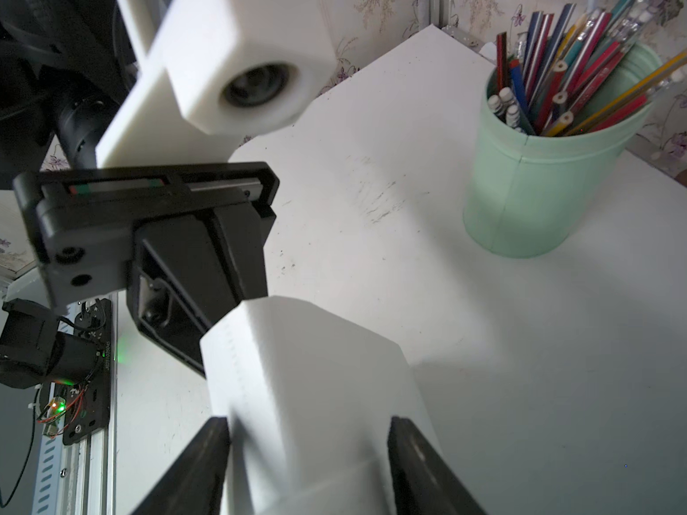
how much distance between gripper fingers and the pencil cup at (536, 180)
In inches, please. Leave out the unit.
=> 9.9
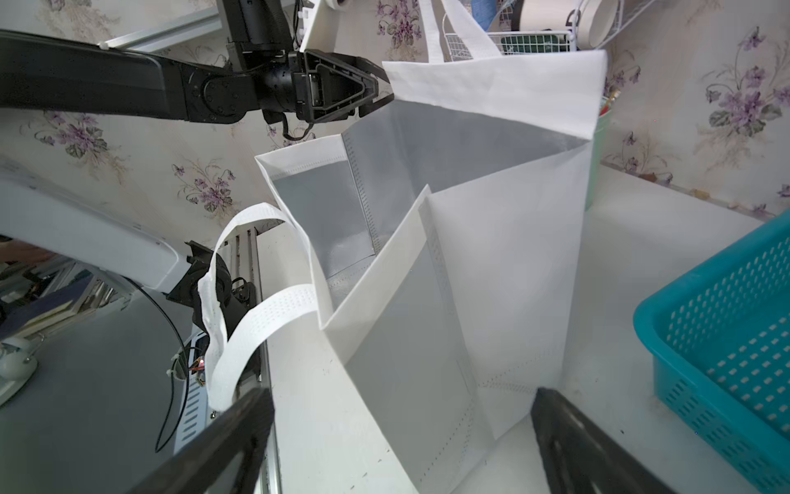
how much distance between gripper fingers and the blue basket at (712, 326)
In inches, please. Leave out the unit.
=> 14.7
